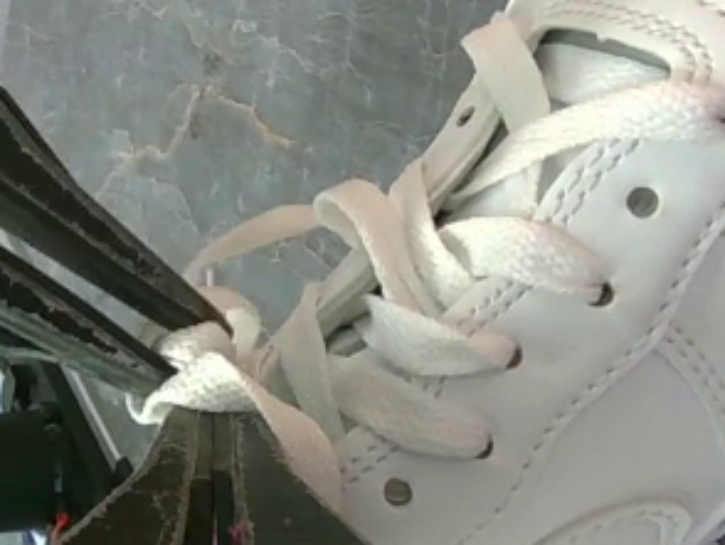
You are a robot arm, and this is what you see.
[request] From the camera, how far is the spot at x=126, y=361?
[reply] It's 14.4 cm away.
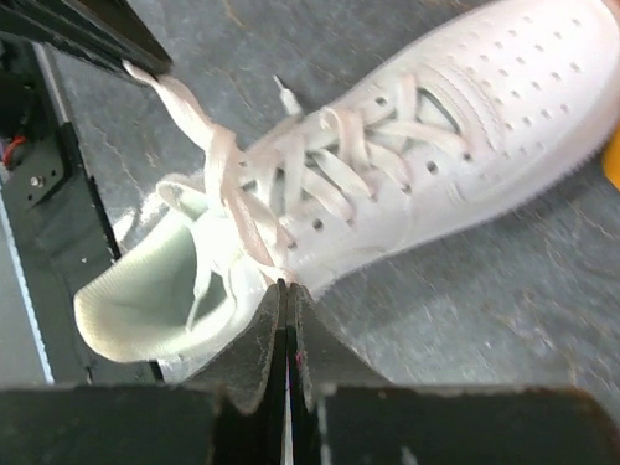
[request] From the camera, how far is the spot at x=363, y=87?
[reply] It's 22.9 cm away.
